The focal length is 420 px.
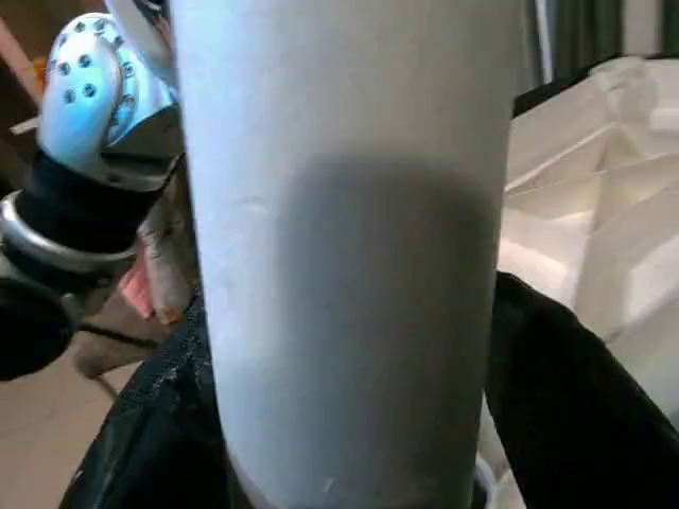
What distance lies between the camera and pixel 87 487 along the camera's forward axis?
0.183ft

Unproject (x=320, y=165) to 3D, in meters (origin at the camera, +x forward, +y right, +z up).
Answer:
(0.050, -0.002, 0.011)

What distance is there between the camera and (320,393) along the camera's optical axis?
6.0cm

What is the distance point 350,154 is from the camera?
49 millimetres

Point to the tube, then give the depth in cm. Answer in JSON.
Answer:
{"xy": [340, 245], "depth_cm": 5.3}

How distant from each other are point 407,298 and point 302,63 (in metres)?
0.032

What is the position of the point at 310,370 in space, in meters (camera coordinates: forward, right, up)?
(0.059, -0.004, -0.016)

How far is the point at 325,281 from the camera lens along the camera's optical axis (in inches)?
2.16

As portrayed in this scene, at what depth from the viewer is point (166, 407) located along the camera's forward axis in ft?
0.199

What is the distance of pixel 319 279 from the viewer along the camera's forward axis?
5.5 centimetres

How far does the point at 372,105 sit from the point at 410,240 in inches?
0.68

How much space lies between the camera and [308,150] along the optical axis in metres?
0.049

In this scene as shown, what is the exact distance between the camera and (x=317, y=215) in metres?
0.052

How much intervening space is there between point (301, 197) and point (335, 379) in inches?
1.03
